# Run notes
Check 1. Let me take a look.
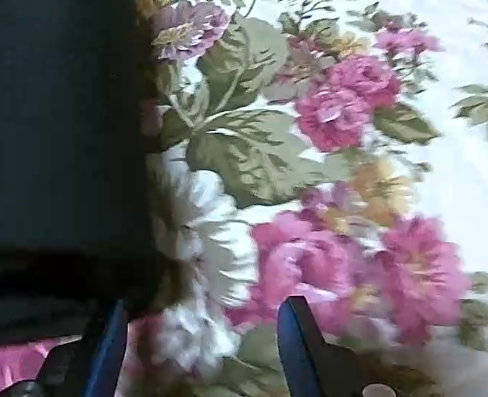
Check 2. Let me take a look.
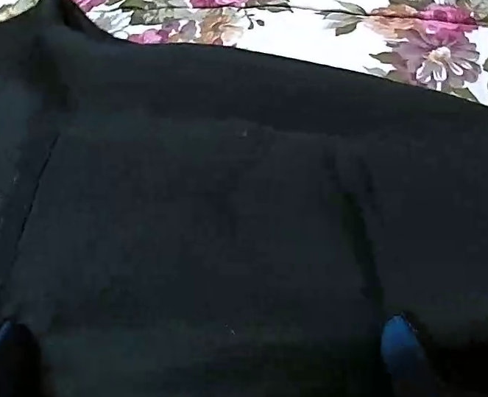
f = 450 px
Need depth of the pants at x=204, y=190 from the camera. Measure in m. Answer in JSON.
{"value_m": 0.125}
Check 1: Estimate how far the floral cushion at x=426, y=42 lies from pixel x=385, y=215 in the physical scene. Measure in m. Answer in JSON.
{"value_m": 0.097}
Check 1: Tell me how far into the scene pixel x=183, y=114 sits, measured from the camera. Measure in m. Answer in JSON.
{"value_m": 0.178}
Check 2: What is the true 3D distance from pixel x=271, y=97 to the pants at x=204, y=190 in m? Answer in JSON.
{"value_m": 0.037}
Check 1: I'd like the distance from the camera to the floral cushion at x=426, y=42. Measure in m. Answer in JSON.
{"value_m": 0.187}
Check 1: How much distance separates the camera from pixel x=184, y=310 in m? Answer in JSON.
{"value_m": 0.135}
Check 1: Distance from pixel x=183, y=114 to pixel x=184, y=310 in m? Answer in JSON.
{"value_m": 0.080}
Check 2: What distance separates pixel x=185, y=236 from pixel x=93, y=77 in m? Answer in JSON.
{"value_m": 0.076}
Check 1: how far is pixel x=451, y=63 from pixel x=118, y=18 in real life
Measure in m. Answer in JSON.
{"value_m": 0.141}
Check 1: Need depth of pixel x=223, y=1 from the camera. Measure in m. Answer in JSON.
{"value_m": 0.222}
